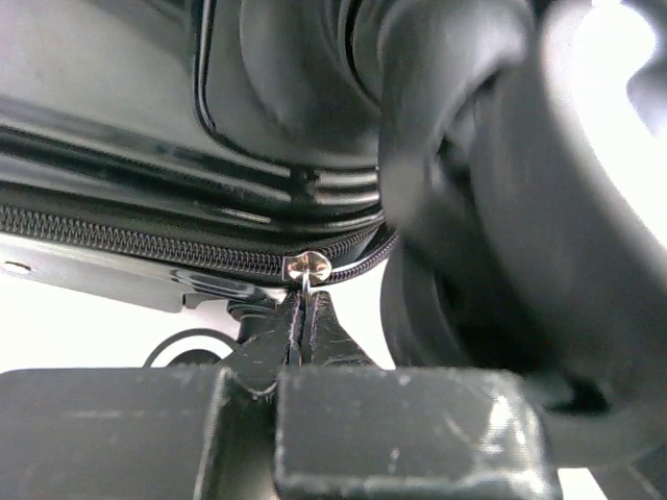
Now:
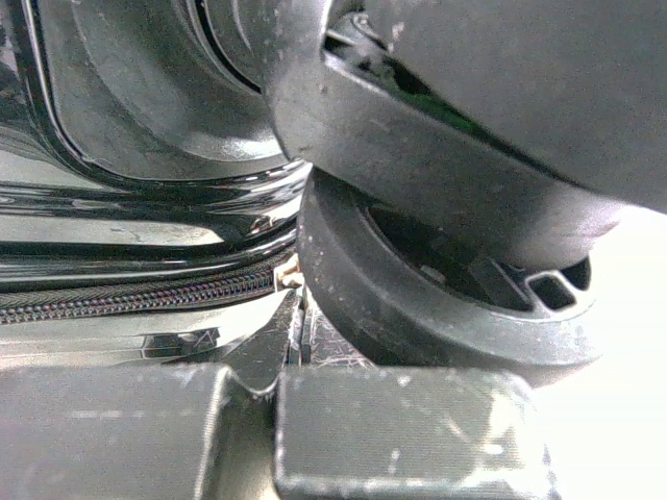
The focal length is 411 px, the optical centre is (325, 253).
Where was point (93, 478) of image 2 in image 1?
on the gripper
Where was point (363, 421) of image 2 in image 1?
on the gripper
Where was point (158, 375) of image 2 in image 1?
on the gripper
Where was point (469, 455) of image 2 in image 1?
on the gripper
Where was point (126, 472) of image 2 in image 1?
on the gripper
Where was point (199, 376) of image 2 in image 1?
on the gripper
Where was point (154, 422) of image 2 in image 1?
on the gripper
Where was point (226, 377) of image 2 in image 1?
on the gripper
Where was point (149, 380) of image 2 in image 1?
on the gripper
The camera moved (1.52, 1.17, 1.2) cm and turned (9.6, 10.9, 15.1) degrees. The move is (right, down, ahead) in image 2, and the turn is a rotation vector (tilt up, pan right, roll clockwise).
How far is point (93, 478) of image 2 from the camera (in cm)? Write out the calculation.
In image 1: it moves with the camera, so can't triangulate
Depth by eye ≈ 3.0 cm
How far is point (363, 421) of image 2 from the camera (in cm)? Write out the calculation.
In image 1: it moves with the camera, so can't triangulate
Depth by eye ≈ 3.2 cm
